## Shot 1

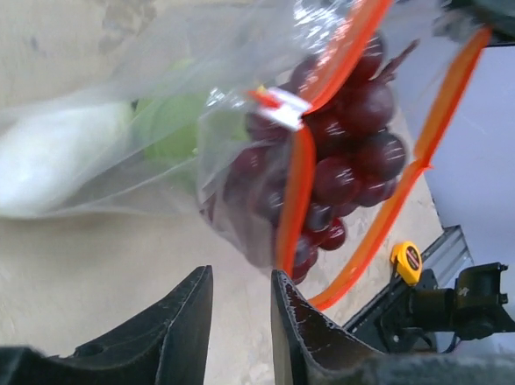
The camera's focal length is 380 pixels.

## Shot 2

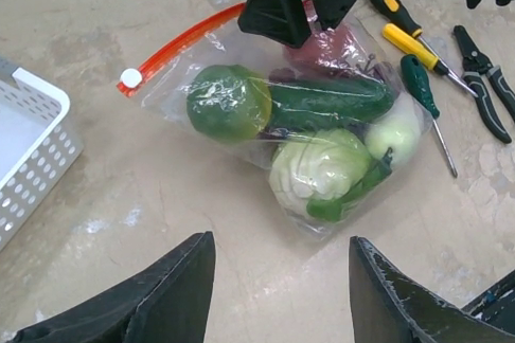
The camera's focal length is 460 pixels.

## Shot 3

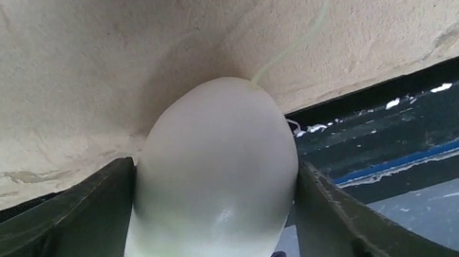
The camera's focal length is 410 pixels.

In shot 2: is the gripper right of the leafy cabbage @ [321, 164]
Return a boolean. False
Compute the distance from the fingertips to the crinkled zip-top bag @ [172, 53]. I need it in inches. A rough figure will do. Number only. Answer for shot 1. 13
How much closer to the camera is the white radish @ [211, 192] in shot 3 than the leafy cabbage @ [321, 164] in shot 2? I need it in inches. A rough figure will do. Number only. 11
